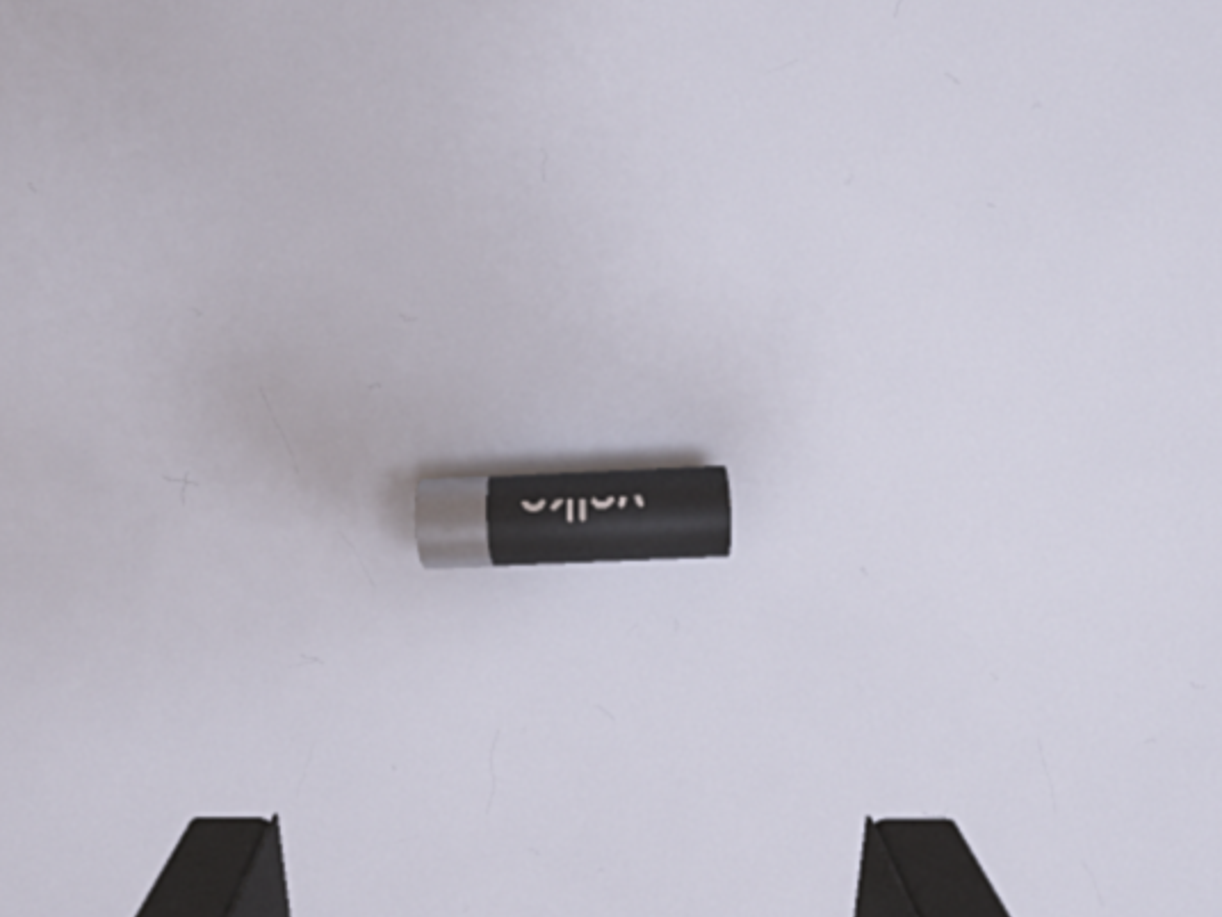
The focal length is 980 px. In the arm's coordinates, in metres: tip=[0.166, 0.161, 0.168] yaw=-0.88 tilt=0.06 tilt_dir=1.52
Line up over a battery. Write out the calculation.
Battery: pixel (573, 518)
Spot straight below the gripper: (590, 563)
Gap right in the image ≈ -0.004 m
Gap up in the image ≈ 0.017 m
Image right, in the arm's axes = (cos(yaw), sin(yaw)) = (cos(-0.88), sin(-0.88)) = (0.637, -0.771)
Image up, in the arm's axes = (-sin(yaw), cos(yaw)) = (0.771, 0.637)
Move = gap right × image right + gap up × image up = -0.004 × (0.637, -0.771) + 0.017 × (0.771, 0.637) = (0.011, 0.014) m
Target = tip + move = (0.166, 0.161) + (0.011, 0.014) = (0.177, 0.175) m
Length of the move = √(0.011² + 0.014²) = 0.018 m
Lined up before moving (within 0.02 m)? 0.018 < 0.02, so yes
